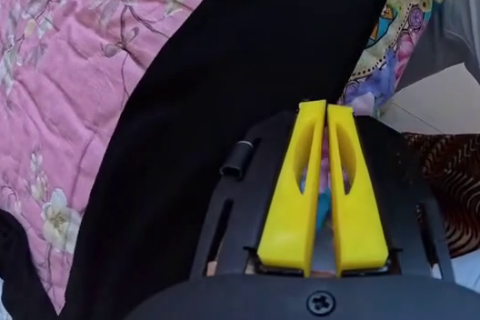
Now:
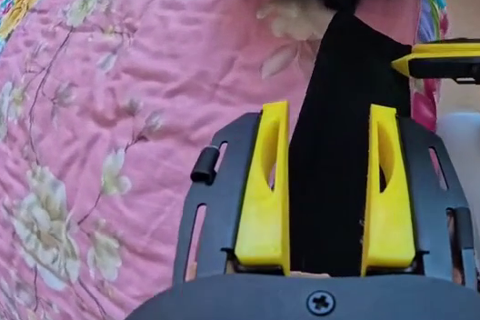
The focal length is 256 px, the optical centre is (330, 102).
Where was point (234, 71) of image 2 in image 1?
out of view
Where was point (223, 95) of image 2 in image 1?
out of view
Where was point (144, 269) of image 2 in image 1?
out of view
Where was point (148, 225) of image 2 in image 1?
out of view
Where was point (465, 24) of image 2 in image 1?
out of view
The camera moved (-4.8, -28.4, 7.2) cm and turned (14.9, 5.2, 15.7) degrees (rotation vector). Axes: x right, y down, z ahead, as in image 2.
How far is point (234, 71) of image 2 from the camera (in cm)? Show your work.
Match in image 1: out of view, so can't triangulate
Depth by eye ≈ 30.9 cm
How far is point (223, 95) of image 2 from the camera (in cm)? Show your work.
Match in image 1: out of view, so can't triangulate
Depth by eye ≈ 29.5 cm
